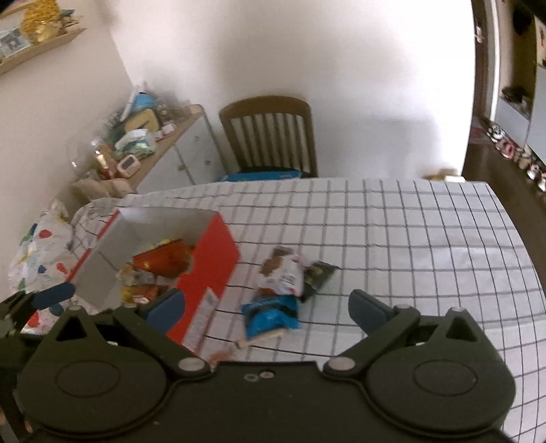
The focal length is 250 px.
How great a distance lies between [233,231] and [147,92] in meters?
1.040

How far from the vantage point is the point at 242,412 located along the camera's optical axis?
4.2cm

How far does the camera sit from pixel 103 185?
67.4cm

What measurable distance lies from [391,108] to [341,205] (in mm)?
749

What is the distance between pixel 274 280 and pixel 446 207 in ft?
1.168

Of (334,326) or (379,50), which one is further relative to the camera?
(379,50)

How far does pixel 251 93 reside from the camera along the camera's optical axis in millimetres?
993

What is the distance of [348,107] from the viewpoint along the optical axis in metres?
0.948

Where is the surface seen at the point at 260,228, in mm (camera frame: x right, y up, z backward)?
(-13, 8, -478)

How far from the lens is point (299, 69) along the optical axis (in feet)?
2.860

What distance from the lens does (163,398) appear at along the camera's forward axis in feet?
0.140

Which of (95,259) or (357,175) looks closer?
(95,259)

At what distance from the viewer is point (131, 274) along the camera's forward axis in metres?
0.437

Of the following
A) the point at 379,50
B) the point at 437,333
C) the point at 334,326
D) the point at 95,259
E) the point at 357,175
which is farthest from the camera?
the point at 357,175

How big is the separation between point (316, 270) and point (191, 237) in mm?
239

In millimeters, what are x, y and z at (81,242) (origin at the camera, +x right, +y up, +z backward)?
(-536, -30, -588)

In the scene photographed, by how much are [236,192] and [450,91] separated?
99.4cm

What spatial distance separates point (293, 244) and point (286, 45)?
842 millimetres

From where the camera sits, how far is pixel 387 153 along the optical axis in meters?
1.060

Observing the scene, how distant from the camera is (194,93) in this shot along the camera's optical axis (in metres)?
1.027

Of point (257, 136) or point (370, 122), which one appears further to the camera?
point (257, 136)

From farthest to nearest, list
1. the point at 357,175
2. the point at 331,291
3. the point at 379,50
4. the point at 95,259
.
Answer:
1. the point at 357,175
2. the point at 379,50
3. the point at 95,259
4. the point at 331,291

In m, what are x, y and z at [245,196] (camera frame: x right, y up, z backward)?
(-0.050, 0.079, -0.556)
